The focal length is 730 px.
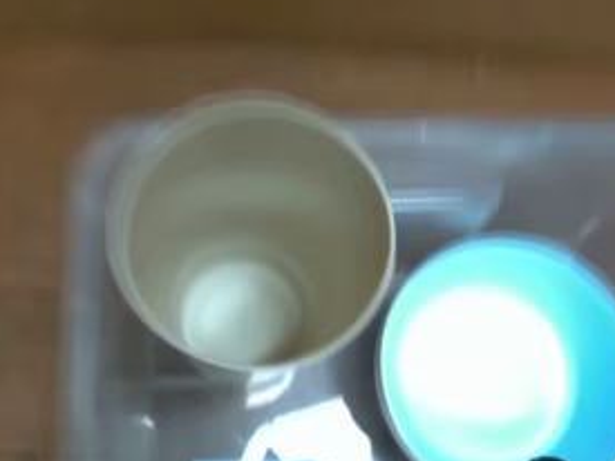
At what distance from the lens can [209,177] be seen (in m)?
0.263

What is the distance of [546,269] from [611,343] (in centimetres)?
4.5

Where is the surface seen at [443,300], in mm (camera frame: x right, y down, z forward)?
(69, 36, 379)

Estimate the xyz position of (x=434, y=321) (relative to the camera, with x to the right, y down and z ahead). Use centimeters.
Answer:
(6.4, 4.6, 38.0)

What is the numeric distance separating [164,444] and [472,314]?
0.174 metres

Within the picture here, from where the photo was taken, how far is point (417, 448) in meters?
0.332

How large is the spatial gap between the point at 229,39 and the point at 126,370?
0.213m

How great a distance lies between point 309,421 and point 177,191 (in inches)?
7.25

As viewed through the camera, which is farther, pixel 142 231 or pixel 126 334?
pixel 126 334

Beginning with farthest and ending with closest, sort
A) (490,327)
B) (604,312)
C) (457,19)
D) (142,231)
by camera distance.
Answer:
(457,19) > (490,327) > (604,312) > (142,231)

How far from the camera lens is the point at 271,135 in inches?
9.36

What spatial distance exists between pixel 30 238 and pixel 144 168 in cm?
22.5

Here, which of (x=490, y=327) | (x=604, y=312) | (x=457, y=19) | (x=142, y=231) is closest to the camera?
(x=142, y=231)

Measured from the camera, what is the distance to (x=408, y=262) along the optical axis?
397 millimetres

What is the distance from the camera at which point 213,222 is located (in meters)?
0.313

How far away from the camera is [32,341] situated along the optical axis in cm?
38.7

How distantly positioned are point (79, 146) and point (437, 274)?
22.0 cm

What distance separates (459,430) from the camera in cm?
36.6

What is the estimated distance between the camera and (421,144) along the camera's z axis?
29.6 centimetres

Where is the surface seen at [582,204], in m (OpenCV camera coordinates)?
(0.128, -0.012, 0.350)

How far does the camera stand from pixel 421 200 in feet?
1.087

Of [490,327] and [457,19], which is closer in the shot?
[490,327]

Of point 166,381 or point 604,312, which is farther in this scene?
point 166,381
